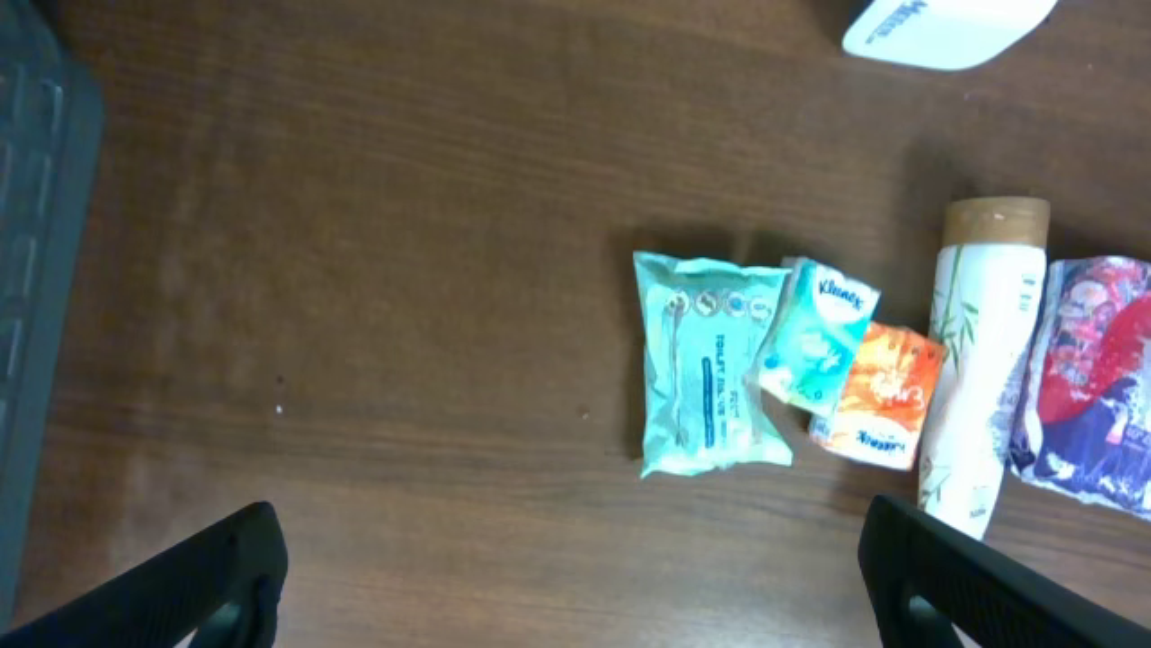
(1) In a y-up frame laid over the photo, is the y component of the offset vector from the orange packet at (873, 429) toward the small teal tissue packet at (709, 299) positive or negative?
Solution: positive
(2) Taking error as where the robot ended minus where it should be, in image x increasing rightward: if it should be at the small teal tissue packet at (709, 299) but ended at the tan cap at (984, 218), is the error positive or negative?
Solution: positive
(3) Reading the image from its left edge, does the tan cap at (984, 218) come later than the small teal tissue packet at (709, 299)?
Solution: yes
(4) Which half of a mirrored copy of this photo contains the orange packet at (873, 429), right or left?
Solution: left
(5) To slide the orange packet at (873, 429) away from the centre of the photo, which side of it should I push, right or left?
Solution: left
